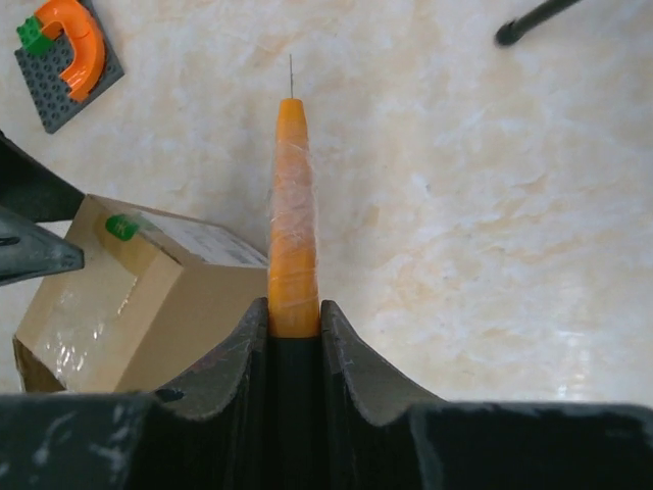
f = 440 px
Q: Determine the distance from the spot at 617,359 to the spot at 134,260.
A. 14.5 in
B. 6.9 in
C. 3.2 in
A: A
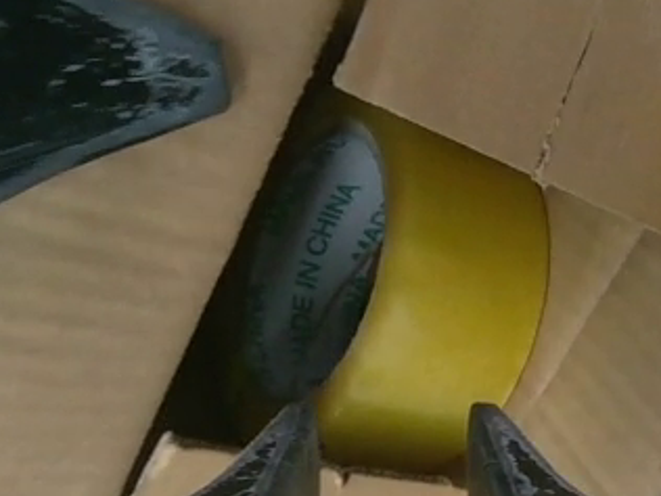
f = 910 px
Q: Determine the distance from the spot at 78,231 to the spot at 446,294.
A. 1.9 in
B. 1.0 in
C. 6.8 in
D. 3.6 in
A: D
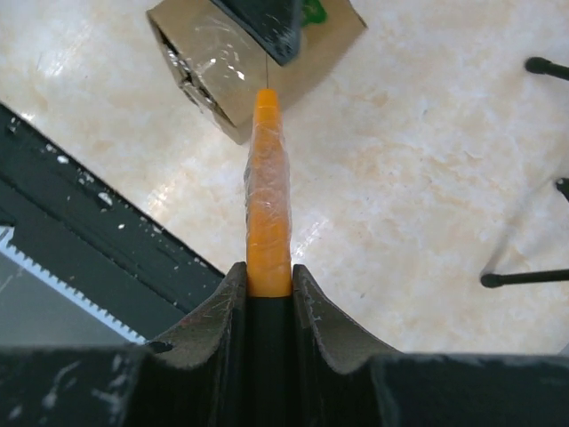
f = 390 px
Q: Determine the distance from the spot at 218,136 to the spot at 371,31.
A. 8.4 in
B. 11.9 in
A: A
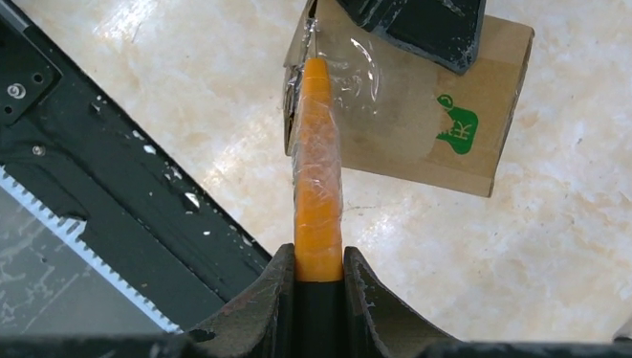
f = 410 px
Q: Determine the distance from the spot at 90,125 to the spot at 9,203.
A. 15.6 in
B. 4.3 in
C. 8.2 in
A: B
